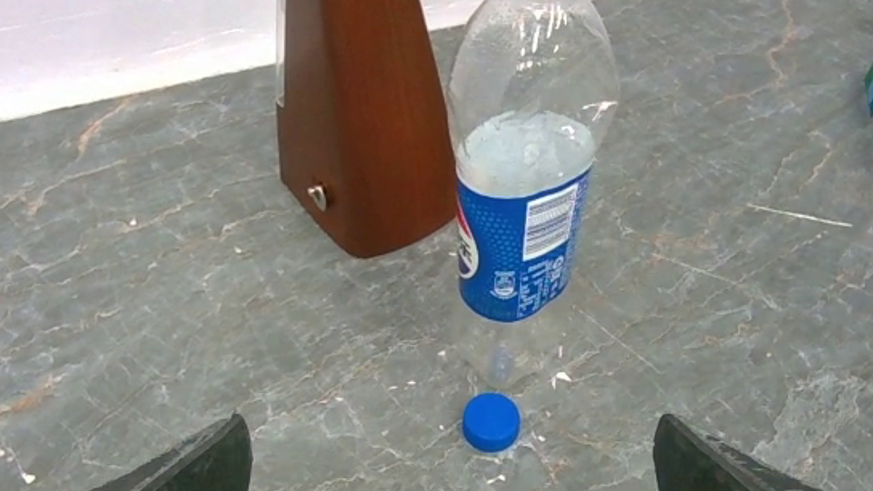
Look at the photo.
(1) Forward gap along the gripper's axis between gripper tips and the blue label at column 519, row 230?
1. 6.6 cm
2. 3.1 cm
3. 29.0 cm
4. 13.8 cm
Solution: 4. 13.8 cm
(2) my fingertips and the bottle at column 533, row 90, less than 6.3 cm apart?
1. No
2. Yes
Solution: 1. No
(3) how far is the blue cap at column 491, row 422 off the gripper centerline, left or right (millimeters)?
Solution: 18 mm right.
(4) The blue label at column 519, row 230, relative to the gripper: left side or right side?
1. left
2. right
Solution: 2. right
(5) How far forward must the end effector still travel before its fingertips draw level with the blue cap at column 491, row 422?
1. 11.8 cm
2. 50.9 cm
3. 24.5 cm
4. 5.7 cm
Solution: 1. 11.8 cm
